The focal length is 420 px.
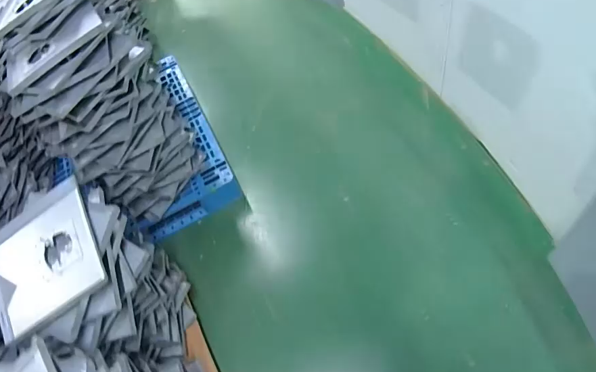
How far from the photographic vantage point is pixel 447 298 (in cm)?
139.0

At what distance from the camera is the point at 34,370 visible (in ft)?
1.992

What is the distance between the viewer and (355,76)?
6.041 feet

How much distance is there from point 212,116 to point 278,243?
0.747 meters

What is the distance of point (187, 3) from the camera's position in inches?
93.53

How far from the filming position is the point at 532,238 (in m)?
1.421

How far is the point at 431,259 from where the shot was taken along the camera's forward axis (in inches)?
58.47

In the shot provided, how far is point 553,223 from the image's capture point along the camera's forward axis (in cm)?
128.6

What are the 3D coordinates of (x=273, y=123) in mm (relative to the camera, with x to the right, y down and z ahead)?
(-107, -283, 1858)

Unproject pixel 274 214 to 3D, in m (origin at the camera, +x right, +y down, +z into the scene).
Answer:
(-0.094, 0.113, 1.656)

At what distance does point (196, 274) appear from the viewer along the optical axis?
5.178 ft

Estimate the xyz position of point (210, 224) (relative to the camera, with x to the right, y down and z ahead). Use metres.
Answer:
(-0.353, 0.154, 1.665)

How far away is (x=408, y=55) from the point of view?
1.839 m
